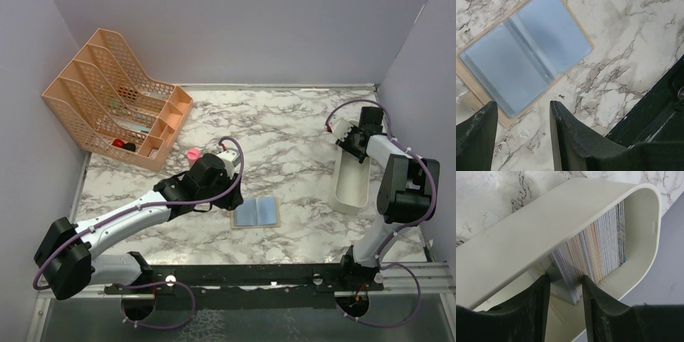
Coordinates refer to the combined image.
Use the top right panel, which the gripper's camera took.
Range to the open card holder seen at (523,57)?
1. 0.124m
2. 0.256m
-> 2
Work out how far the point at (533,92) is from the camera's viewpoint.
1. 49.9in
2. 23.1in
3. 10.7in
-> 3
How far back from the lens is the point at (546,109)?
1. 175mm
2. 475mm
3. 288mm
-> 3
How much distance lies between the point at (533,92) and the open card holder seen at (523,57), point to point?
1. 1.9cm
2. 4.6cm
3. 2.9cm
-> 2
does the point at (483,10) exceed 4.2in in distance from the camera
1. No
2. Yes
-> 2
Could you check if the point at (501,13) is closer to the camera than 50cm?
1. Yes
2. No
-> 1
